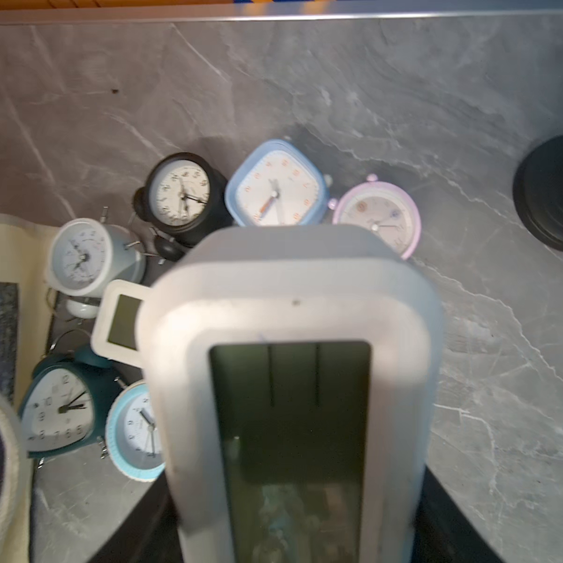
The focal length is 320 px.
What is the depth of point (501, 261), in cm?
31.9
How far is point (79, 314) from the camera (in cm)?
32.7
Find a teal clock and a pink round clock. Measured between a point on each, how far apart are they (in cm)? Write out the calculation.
Teal clock: at (64, 406), depth ≈ 30.1 cm
Pink round clock: at (378, 220), depth ≈ 31.7 cm
Difference across the image ≈ 34.7 cm
Depth difference = 31.7 − 30.1 = 1.6 cm
Distance = √(difference across the image² + depth difference²) = √(34.7² + 1.6²) = 34.7 cm
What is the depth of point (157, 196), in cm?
33.1
